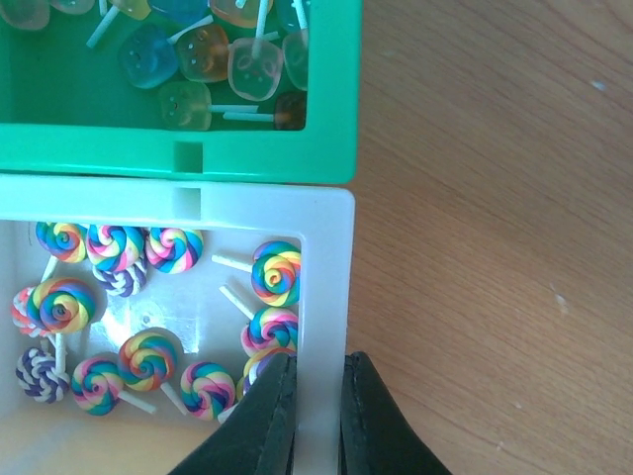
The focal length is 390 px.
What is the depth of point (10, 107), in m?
0.166
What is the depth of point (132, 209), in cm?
8.5
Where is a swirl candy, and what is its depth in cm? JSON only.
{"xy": [174, 249], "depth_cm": 15.7}
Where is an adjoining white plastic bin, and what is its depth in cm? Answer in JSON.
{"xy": [45, 439], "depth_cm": 16.0}
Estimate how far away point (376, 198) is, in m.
0.158
